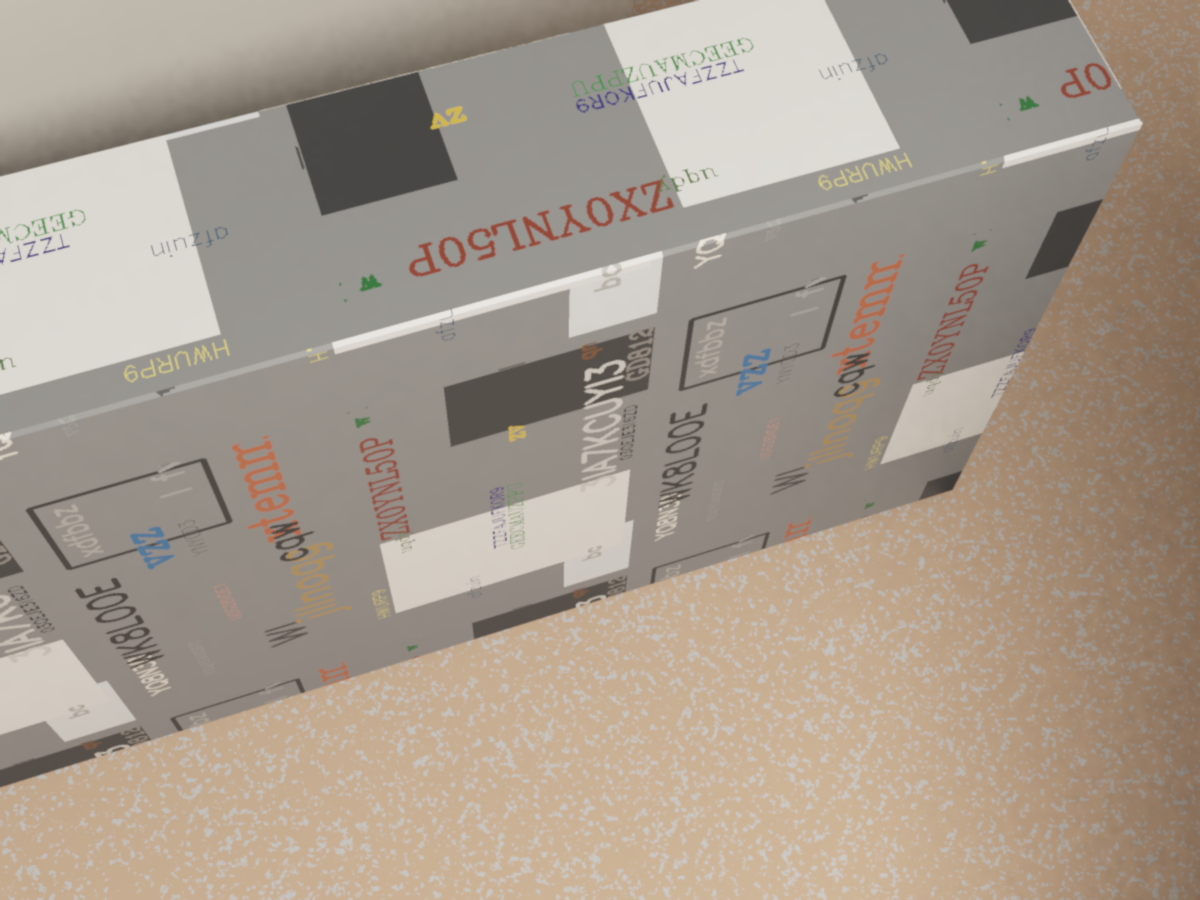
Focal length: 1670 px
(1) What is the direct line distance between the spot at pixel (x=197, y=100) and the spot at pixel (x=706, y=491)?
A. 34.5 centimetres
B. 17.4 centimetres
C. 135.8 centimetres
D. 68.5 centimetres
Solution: B
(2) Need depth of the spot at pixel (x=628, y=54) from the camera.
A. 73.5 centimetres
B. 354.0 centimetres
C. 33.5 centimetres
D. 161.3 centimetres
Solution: C
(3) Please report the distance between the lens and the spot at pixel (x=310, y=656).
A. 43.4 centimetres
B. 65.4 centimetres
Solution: A
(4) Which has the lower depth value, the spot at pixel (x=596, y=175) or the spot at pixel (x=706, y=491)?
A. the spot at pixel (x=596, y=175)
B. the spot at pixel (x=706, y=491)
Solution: A
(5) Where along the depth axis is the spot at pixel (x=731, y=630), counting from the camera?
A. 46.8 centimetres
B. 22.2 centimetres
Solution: A
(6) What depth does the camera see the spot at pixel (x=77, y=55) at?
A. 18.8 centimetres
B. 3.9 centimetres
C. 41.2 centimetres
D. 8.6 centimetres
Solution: C
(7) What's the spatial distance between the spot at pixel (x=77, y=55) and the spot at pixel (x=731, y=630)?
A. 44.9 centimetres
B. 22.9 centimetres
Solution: B
